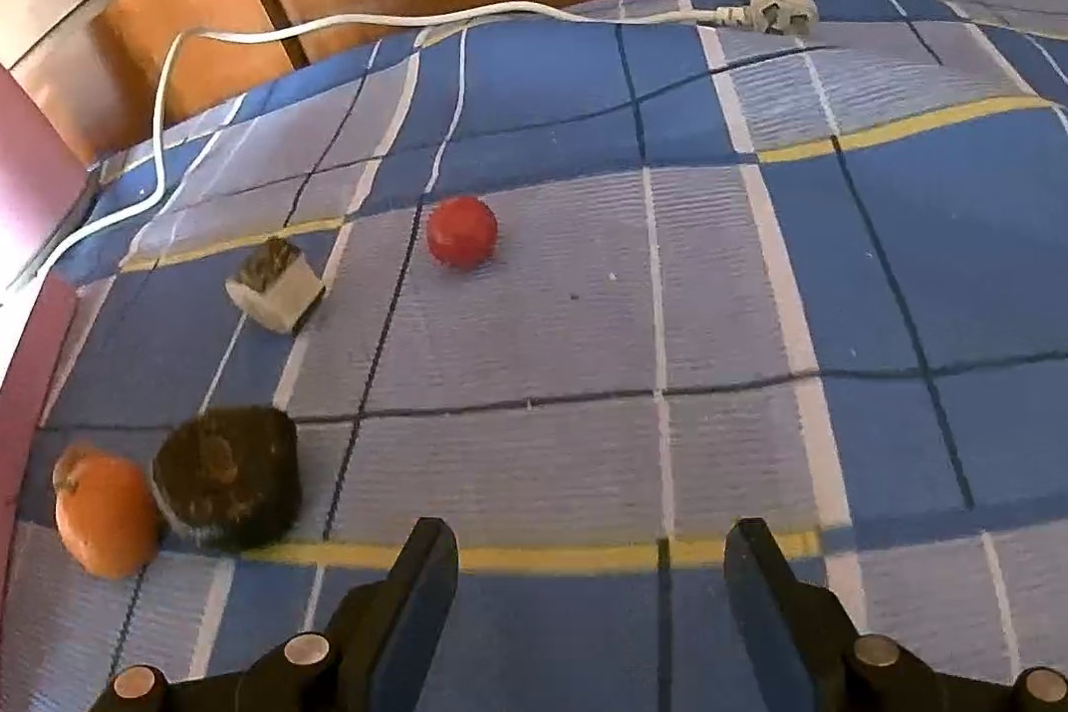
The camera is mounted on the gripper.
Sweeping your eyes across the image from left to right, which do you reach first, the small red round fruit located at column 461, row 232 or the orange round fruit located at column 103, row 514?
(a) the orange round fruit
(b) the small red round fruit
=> (a) the orange round fruit
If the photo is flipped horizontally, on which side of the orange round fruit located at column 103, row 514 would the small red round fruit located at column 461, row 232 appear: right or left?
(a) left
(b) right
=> (a) left
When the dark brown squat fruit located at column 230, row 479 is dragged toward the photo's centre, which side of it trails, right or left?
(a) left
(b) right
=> (a) left
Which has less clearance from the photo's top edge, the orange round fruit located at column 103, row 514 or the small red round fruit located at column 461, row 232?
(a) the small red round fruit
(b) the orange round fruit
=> (a) the small red round fruit
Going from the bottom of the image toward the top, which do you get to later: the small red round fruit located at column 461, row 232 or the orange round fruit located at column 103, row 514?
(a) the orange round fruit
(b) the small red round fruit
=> (b) the small red round fruit
